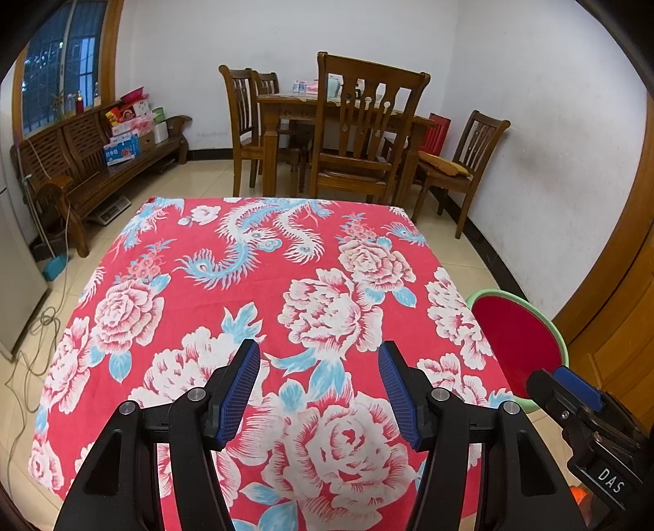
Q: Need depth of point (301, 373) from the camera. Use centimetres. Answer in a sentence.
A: The z-distance from the camera to point (301, 373) is 22.9 cm.
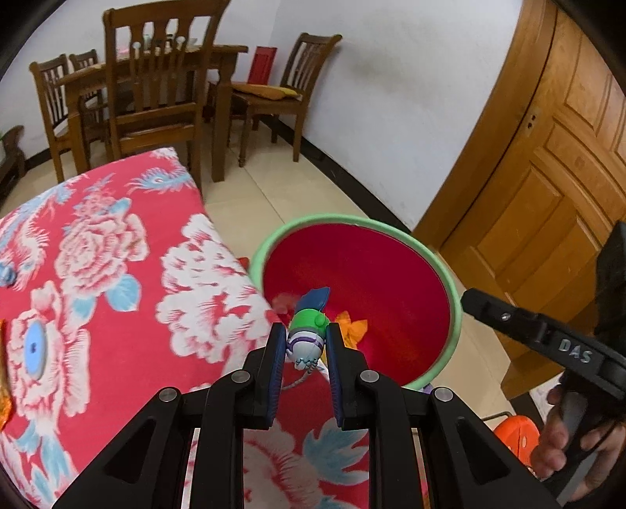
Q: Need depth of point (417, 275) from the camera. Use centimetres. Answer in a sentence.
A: The z-distance from the camera to point (417, 275) is 32.3 cm.
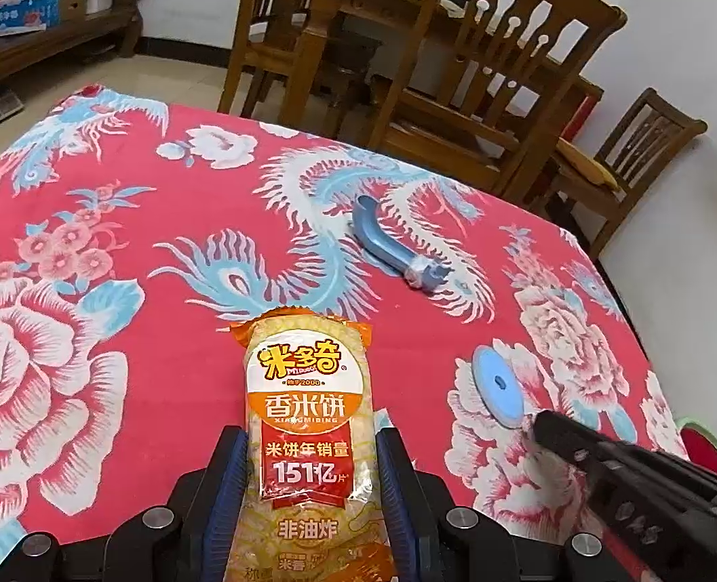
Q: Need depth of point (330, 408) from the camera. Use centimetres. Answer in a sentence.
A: The z-distance from the camera to point (330, 408) is 11.6 cm.
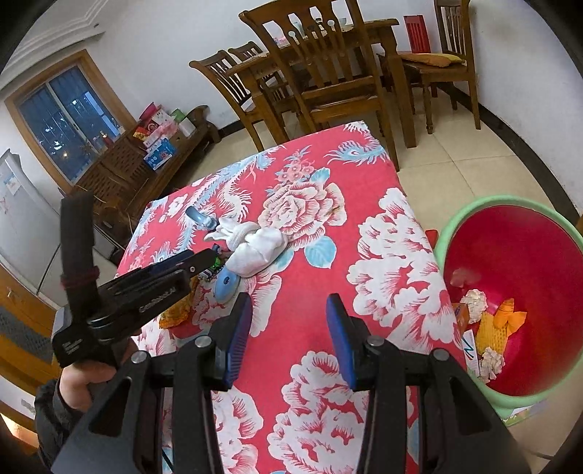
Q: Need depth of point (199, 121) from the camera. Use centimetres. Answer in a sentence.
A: The z-distance from the camera to point (199, 121) is 224.0 cm.
